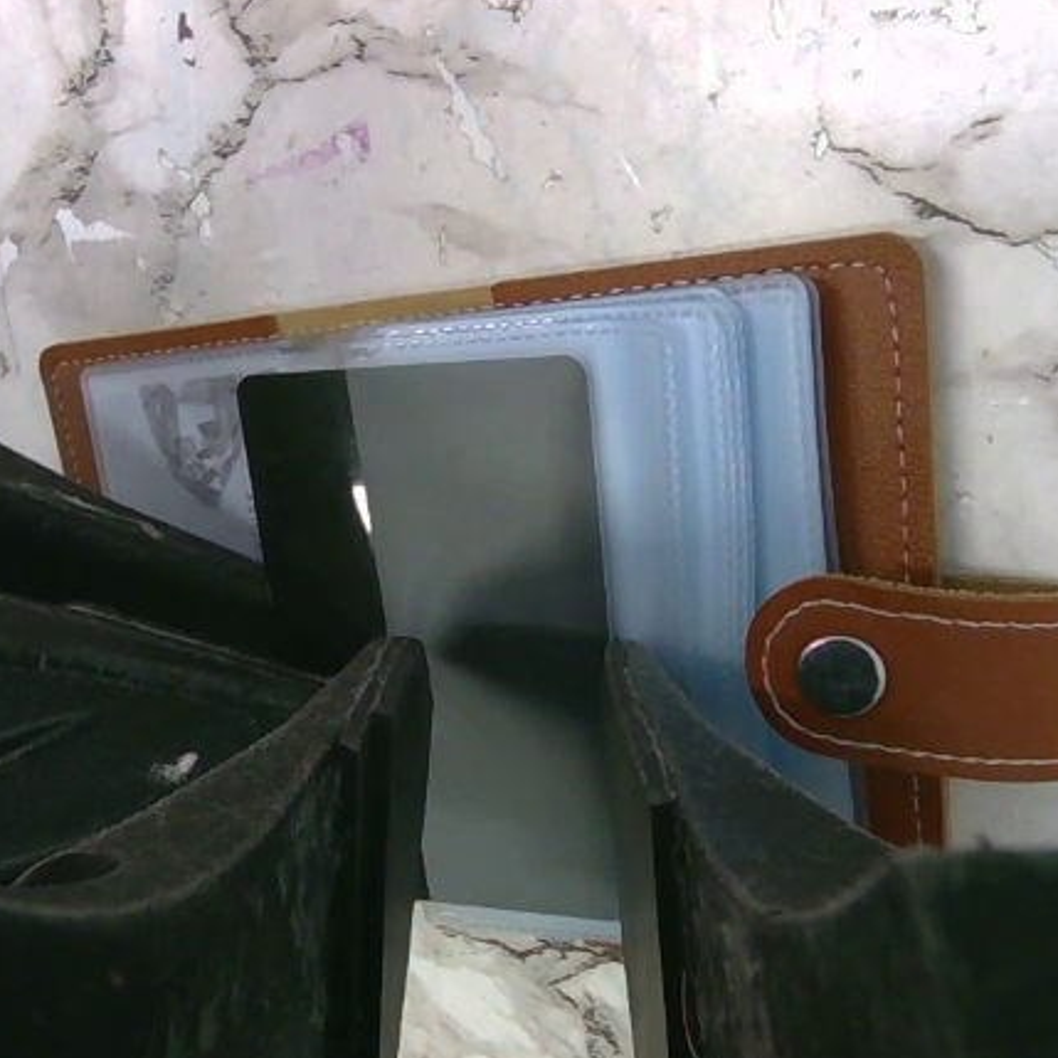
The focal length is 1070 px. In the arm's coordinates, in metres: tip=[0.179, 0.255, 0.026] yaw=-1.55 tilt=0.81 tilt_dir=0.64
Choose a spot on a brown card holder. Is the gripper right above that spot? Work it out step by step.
Brown card holder: at (970, 713)
Going straight down, the gripper lands at: (533, 654)
Error right in the image ≈ 0.061 m
Error up in the image ≈ 0.006 m (measured parallel to the ground, though from here the point appears below the landing spot)
Image right, in the arm's axes = (cos(yaw), sin(yaw)) = (cos(-1.55), sin(-1.55)) = (0.021, -1.000)
Image up, in the arm's axes = (-sin(yaw), cos(yaw)) = (1.000, 0.021)
Move = error right × image right + error up × image up = 0.061 × (0.021, -1.000) + 0.006 × (1.000, 0.021) = (0.007, -0.061) m
Target = tip + move = (0.179, 0.255) + (0.007, -0.061) = (0.186, 0.194) m
Distance to move = √(0.007² + (-0.061)²) = 0.061 m
Lined up (within 0.02 m)? 0.061 ≥ 0.02, so no
